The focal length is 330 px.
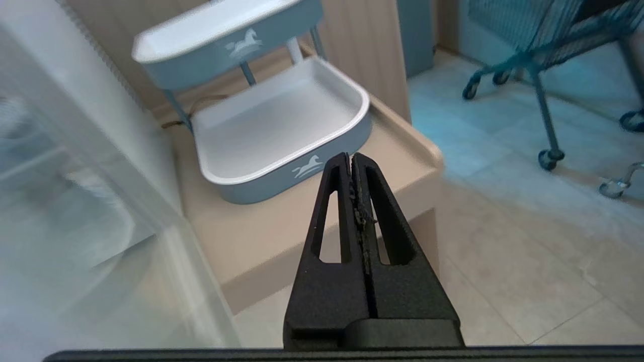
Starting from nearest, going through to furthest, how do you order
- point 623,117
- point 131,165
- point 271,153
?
point 131,165 → point 271,153 → point 623,117

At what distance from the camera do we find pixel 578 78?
1699 mm

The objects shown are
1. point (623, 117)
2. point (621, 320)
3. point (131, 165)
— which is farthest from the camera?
point (623, 117)

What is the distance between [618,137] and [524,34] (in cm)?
66.7

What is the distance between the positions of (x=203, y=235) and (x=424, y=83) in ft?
6.78

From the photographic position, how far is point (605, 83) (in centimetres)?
160.5

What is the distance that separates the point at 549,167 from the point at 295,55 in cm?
130.4

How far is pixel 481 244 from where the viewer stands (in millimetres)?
1331

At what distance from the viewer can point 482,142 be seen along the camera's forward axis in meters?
1.72

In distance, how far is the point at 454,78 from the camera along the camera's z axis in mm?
2180

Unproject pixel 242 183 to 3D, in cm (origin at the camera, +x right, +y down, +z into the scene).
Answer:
(-13.7, 0.5, 55.3)

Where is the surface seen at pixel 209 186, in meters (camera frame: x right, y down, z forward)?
(-0.229, 0.012, 0.658)

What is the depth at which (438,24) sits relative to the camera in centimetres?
239.1

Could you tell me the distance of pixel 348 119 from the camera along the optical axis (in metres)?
0.66

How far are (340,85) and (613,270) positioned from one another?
121.2cm

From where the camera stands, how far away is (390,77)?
121.5 cm

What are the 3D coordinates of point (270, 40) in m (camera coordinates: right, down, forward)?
(-0.086, -0.231, 0.535)

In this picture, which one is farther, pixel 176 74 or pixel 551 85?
pixel 551 85

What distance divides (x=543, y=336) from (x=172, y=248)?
1.15 m

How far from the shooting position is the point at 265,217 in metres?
0.55

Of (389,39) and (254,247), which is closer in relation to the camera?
(254,247)

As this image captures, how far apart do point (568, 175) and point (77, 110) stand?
176.0cm
